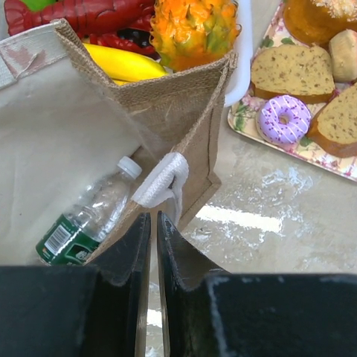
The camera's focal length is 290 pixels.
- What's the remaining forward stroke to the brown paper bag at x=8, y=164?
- 13.5 centimetres
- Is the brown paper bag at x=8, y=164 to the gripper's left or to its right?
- Left
